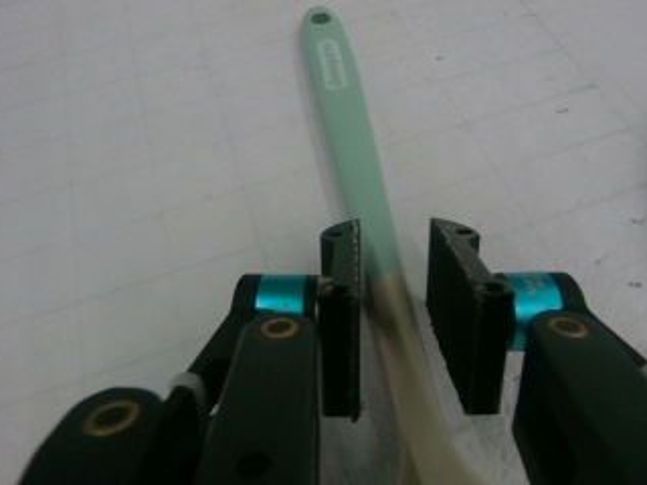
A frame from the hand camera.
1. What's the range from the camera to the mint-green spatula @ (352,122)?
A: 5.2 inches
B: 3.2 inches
A
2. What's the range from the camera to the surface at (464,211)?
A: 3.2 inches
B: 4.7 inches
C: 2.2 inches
B
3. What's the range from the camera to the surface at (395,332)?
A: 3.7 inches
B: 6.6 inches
A
